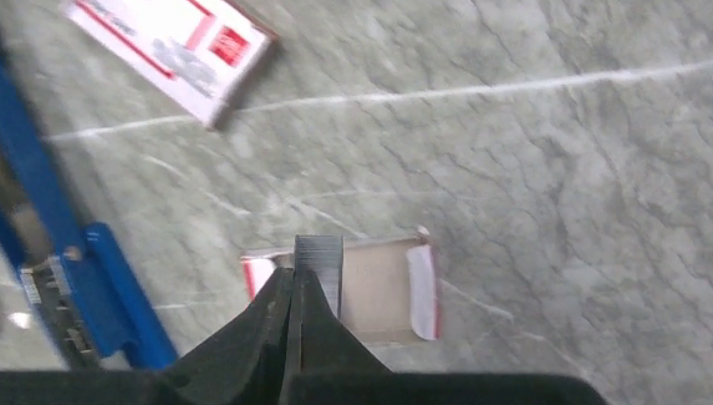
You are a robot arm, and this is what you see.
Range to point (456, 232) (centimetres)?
roughly 19.9 centimetres
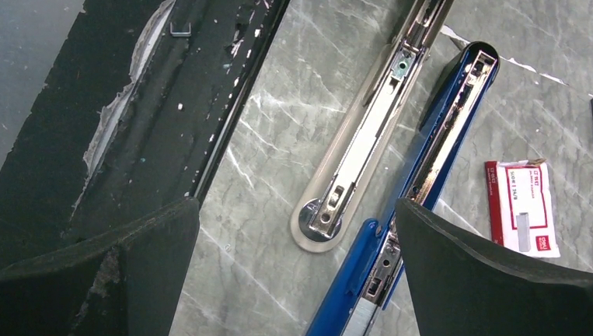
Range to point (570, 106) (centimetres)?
roughly 24.5 centimetres
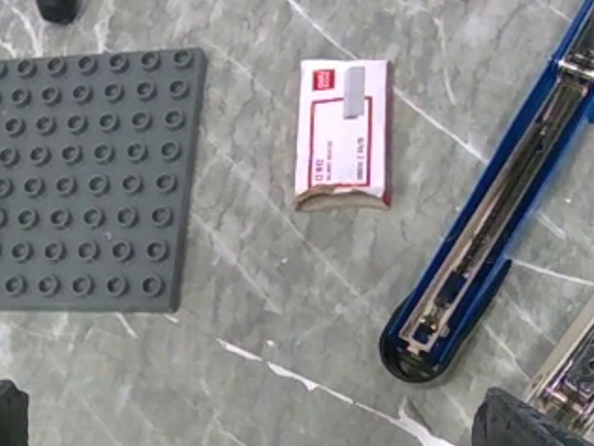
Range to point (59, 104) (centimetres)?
roughly 39.2 centimetres
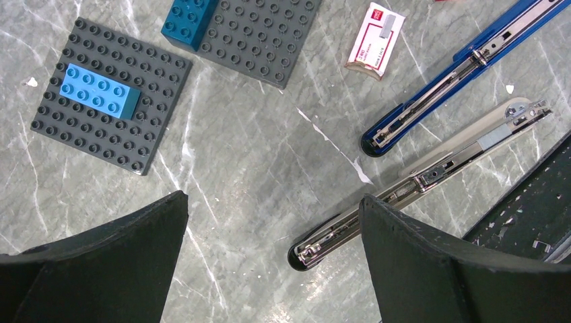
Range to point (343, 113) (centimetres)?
roughly 30.1 centimetres
